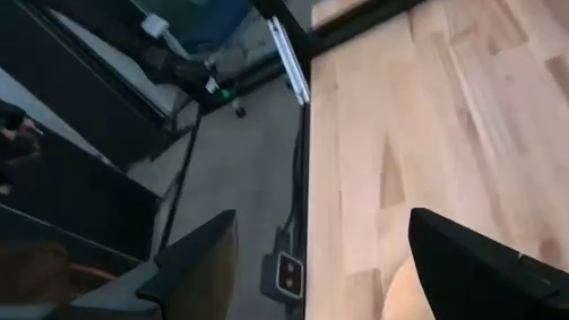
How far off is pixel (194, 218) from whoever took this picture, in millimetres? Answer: ~2109 millimetres
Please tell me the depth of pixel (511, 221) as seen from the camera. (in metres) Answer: ~0.336 metres
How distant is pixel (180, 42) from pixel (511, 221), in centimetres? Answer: ~212.9 centimetres
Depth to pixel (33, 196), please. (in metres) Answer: ~1.896 metres
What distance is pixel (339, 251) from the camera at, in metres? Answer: ~0.431 metres
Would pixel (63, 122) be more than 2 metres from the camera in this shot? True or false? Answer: true
